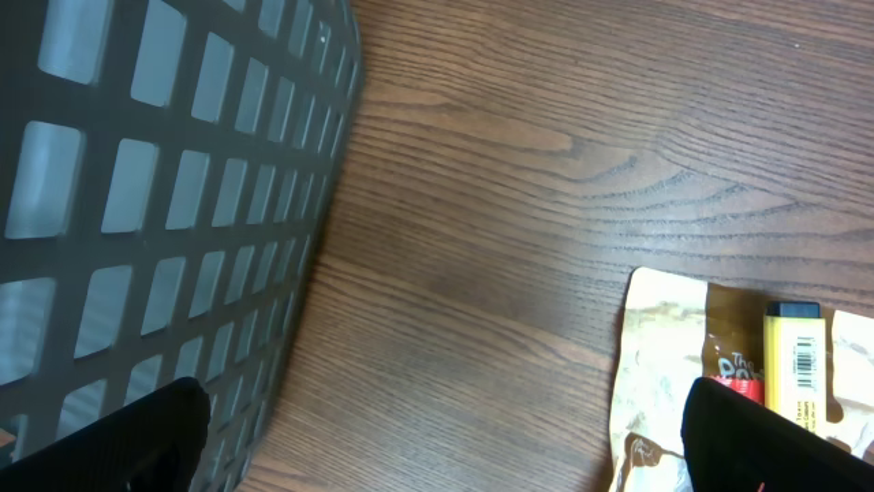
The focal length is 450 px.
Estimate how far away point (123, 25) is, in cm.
10.1
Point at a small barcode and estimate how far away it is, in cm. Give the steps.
Pixel: (806, 343)
Edges: (803, 387), (806, 338)
Span in pixels = √((806 - 803)² + (387 - 338)²) = 49 px
True span ≈ 2.5 cm
Depth = focal length × true span / span in pixels = 450 × 2.5 / 49 = 23.0 cm
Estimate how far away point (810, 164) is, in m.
0.255
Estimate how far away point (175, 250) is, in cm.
14.4
